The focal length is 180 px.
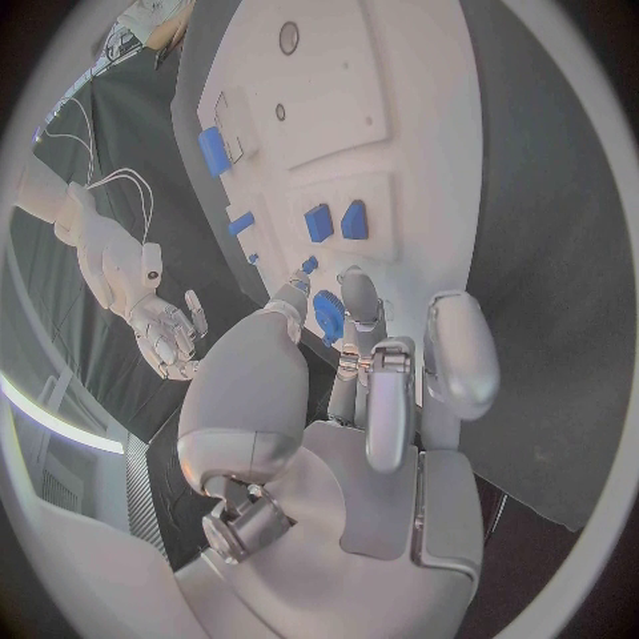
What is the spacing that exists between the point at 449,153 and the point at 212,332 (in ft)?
4.41

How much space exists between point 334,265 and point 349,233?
0.07m

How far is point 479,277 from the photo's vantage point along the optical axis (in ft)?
0.28

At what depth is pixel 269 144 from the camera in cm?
15.1

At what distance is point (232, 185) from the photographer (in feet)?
0.85

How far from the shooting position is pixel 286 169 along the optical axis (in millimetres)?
157

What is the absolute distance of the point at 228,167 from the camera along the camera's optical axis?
231 millimetres

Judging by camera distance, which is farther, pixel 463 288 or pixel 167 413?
pixel 167 413

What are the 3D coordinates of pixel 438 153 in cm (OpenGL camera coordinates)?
(6.2, 7.2, -6.9)

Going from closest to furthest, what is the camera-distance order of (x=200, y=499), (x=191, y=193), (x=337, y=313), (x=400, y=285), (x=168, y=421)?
(x=400, y=285)
(x=337, y=313)
(x=200, y=499)
(x=191, y=193)
(x=168, y=421)

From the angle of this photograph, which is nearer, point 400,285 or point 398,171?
point 398,171

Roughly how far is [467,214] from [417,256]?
1.71 inches

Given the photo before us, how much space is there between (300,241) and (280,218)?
0.04 metres

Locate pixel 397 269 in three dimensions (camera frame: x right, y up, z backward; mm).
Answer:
(59, 33, -134)

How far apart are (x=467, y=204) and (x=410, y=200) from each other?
3.6cm

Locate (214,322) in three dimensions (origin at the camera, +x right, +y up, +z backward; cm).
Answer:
(-74.6, -0.9, -111.6)

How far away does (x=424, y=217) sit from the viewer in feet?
0.32

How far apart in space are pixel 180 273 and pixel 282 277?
1.05m

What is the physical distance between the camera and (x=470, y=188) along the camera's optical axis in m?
0.07

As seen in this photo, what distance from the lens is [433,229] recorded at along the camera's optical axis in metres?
0.10

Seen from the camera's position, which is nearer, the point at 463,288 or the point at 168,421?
the point at 463,288

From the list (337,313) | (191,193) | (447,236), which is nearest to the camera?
(447,236)

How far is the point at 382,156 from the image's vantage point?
0.09m
